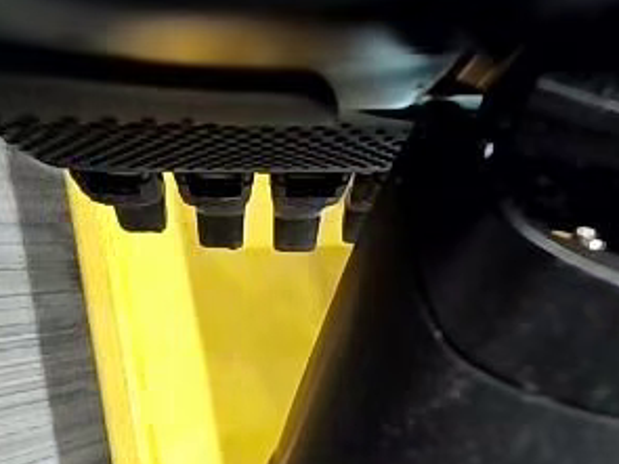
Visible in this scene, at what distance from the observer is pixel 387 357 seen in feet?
0.227

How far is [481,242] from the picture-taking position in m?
0.063

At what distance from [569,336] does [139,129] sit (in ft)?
0.177

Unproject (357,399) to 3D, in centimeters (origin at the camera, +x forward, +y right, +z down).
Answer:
(7.2, 0.6, 2.0)

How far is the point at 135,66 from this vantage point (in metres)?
0.066

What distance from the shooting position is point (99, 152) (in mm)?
85

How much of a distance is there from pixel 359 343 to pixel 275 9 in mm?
36

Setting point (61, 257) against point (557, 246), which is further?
point (61, 257)

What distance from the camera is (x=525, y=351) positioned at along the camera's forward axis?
64 mm

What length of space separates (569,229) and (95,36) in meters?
0.049

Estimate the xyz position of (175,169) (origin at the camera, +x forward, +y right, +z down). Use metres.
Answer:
(0.092, -0.019, -0.009)

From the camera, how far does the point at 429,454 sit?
7.0 cm

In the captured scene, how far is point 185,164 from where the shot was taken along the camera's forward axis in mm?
90

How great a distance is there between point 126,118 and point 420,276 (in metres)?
0.039

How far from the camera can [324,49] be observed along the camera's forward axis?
0.064 metres

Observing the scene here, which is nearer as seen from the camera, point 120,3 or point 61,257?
point 120,3

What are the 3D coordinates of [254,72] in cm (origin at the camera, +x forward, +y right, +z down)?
(6.7, -0.6, -1.6)

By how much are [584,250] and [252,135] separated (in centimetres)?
4.1

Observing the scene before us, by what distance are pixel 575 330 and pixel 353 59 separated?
0.112 feet

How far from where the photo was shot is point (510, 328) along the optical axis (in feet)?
0.209
